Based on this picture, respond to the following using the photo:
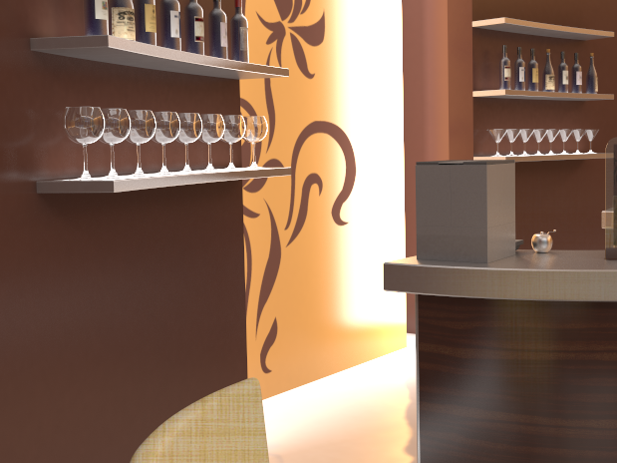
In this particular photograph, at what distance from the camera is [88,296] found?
2.99 m

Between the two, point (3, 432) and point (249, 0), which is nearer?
point (3, 432)

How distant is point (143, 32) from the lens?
3.05 meters

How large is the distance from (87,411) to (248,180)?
234cm

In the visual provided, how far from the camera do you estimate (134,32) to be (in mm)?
2938

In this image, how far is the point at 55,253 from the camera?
2805 mm

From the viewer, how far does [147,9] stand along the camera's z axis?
3.04 meters

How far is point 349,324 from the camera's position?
5961 millimetres

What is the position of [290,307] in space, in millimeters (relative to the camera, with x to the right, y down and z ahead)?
(-107, 467, 5475)

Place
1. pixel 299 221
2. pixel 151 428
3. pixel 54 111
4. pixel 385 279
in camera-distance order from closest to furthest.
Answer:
1. pixel 54 111
2. pixel 385 279
3. pixel 151 428
4. pixel 299 221

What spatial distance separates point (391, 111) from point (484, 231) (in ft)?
11.3

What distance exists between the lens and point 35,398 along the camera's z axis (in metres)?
2.71

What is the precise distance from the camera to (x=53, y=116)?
9.13 feet

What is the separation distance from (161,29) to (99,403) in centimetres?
132

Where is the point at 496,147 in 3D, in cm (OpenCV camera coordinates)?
(122, -54, 563)

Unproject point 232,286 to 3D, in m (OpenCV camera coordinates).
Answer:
(-0.33, 0.24, 3.91)

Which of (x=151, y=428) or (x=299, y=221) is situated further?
(x=299, y=221)

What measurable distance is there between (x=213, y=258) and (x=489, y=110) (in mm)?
2699

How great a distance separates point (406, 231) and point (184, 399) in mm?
3622

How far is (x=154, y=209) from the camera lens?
3.38 metres

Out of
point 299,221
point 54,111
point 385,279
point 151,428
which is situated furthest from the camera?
point 299,221

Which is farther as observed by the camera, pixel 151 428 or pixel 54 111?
pixel 151 428

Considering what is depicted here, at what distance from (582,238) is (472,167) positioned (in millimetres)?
3881
